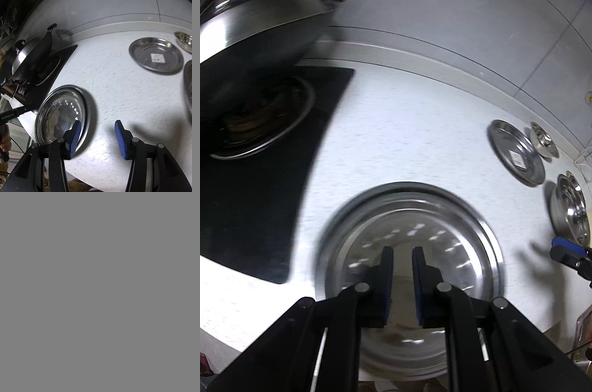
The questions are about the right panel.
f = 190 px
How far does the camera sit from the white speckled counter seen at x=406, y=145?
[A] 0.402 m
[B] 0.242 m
B
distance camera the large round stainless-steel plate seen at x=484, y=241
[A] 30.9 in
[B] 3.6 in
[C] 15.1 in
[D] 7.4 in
D
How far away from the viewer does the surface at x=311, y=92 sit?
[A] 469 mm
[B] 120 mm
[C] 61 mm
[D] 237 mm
D
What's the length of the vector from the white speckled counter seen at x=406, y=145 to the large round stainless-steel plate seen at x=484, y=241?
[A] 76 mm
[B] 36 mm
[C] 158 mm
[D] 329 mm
C
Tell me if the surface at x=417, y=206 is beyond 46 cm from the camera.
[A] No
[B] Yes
A
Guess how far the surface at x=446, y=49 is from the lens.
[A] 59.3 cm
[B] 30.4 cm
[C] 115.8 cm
B
